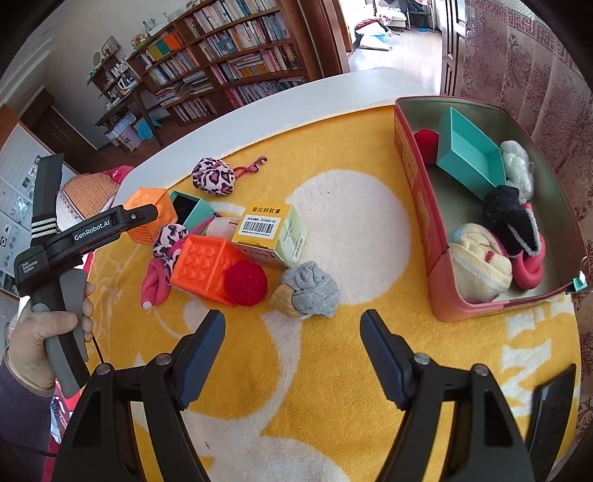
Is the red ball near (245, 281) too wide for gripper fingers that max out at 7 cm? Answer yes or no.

No

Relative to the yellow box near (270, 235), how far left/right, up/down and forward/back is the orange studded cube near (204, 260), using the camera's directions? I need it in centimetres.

Left: 6.1 cm, down: 2.0 cm and forward: 1.5 cm

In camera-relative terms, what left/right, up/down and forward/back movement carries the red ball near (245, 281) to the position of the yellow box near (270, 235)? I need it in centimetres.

Right: 2.3 cm, up: 3.9 cm and back: 1.2 cm

